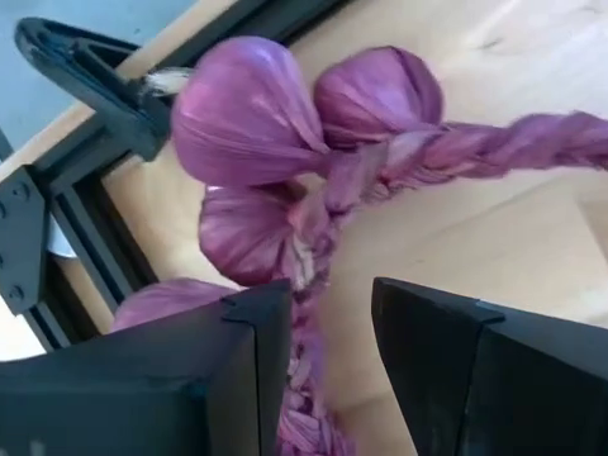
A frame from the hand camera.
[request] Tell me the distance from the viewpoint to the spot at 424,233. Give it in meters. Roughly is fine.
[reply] Around 0.16 m
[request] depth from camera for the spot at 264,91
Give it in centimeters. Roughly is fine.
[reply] Around 10 cm
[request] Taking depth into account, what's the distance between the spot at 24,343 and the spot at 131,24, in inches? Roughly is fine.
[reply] Around 40 in
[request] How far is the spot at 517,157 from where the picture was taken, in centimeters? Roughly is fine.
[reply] Around 9 cm
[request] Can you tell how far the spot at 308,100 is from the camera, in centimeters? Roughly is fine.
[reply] Around 10 cm
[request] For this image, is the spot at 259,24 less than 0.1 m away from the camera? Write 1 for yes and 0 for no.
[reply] 0
